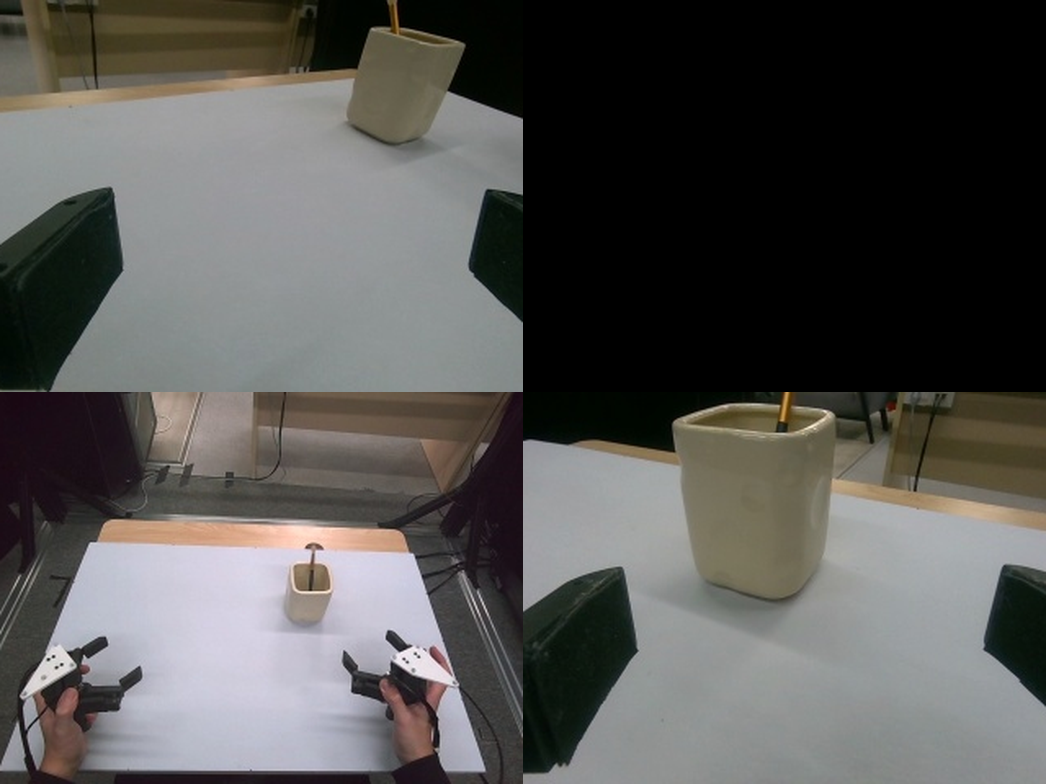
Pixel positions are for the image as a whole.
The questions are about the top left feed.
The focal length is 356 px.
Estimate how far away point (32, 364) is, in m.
0.061
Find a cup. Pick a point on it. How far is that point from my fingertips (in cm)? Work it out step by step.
Where the fingertips would meet: pixel (290, 202), depth ~ 11.2 cm
Cup: pixel (404, 81), depth ~ 35.5 cm
Ahead = object depth - fingertip depth = 35.5 - 11.2 = 24.3 cm
Right of the fingertips ~ 13.7 cm
Down from the fingertips ~ -11.8 cm
Total distance = sqrt(ahead**2 + right**2 + down**2) = sqrt(24.3**2 + 13.7**2 + (-11.8)**2) = 30.3 cm
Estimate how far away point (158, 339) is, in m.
0.167
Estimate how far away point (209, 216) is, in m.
0.248
